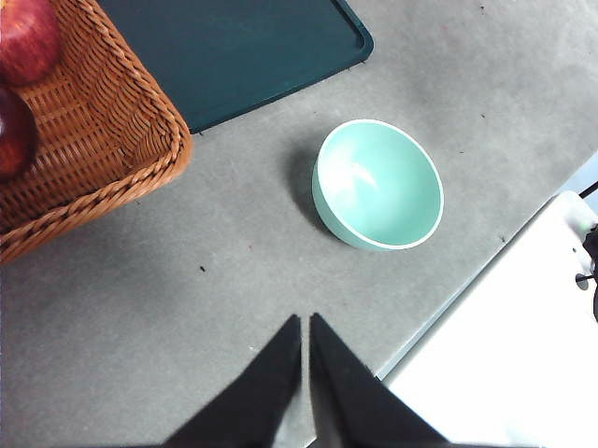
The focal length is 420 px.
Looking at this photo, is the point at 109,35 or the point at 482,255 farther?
the point at 482,255

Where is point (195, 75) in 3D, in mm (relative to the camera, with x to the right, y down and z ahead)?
(-101, -137, 389)

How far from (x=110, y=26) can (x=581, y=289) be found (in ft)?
1.722

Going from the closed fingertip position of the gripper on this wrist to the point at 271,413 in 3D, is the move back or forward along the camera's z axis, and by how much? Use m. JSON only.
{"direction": "back", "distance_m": 0.048}

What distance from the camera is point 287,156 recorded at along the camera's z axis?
399 millimetres

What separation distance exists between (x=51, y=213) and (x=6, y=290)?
7.8 centimetres

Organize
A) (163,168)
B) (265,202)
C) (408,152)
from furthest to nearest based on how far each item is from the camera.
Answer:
(408,152) → (265,202) → (163,168)

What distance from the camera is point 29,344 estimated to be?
275mm

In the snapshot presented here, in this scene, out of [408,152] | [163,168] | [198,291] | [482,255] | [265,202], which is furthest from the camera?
[482,255]

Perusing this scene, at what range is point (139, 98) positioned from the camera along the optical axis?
0.303 meters

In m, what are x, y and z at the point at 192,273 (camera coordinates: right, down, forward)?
(-0.088, 0.038, 0.329)

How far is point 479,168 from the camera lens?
19.26 inches

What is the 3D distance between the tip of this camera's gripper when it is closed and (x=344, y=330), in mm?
245

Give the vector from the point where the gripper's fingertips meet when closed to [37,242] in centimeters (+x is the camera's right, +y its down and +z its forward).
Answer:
(-15.3, -2.0, 11.9)

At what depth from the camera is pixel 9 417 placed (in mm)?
258

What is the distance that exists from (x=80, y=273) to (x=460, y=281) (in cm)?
33.4

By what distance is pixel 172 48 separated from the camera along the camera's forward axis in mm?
390

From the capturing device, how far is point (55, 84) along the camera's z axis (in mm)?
330

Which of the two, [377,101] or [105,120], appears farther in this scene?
[377,101]

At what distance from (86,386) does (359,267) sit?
23.0 cm

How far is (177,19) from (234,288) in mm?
263

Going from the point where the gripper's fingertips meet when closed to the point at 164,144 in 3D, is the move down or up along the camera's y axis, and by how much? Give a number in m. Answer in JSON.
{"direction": "up", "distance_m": 0.086}

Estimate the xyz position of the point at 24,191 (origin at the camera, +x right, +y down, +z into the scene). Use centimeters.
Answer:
(-19.6, -2.3, 29.6)

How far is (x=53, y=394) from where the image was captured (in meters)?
0.270

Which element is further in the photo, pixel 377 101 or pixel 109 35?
pixel 377 101

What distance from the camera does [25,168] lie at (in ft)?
0.928

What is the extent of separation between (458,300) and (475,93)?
27.3 centimetres
